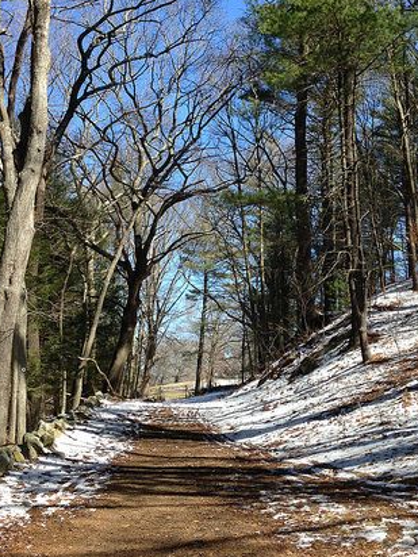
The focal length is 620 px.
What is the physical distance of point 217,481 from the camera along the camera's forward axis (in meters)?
6.71

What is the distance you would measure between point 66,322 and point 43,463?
1422 cm

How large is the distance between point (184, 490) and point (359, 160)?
21.9 ft

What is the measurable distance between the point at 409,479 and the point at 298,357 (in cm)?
1136

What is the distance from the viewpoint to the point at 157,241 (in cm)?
2442

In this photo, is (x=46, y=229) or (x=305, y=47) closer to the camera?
(x=305, y=47)

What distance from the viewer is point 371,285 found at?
62.0 ft

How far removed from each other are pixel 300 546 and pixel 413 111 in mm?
16016

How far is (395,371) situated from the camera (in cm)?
1064

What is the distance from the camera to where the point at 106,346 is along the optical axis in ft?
84.2

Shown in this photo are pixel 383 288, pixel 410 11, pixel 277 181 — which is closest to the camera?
pixel 410 11

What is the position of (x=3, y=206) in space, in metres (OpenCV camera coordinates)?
(-4.08, -1.45, 12.46)

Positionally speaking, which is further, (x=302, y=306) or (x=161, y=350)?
(x=161, y=350)

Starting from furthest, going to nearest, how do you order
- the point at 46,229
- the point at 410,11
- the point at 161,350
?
1. the point at 161,350
2. the point at 46,229
3. the point at 410,11

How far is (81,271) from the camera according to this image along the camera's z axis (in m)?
21.1

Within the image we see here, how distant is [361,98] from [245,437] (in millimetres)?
8516

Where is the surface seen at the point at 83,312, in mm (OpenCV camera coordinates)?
(-4218, 1130, 21264)

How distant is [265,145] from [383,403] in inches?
614

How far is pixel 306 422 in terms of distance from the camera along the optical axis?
10.2m

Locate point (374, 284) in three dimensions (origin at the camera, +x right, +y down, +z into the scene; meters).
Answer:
(5.47, 0.19, 20.32)

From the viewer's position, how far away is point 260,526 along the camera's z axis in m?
4.80

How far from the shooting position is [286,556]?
402 centimetres

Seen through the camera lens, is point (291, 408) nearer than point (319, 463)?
No
